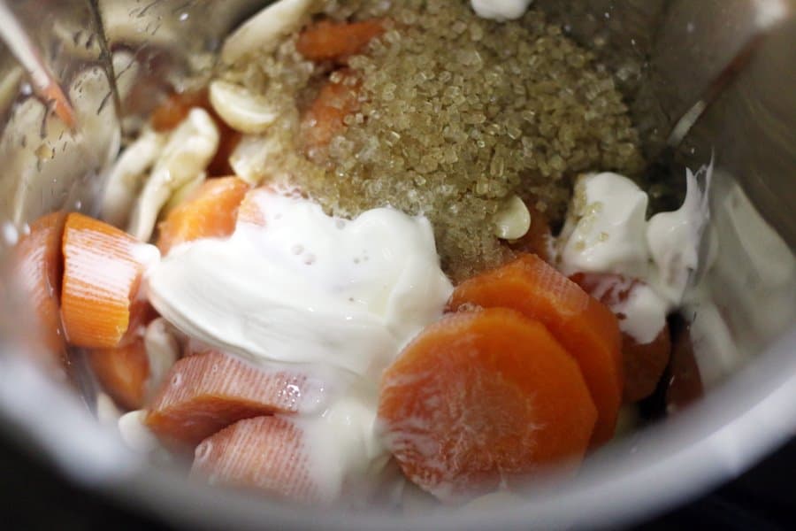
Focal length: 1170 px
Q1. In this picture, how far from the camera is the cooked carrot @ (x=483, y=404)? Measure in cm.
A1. 16.3 cm

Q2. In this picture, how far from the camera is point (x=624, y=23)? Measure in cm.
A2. 19.6 cm

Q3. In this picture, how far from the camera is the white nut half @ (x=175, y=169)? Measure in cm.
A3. 19.4 cm

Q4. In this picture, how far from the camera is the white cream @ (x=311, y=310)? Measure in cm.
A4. 17.3 cm

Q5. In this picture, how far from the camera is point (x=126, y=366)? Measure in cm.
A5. 17.9 cm

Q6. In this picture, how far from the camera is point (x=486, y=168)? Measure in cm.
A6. 18.6 cm

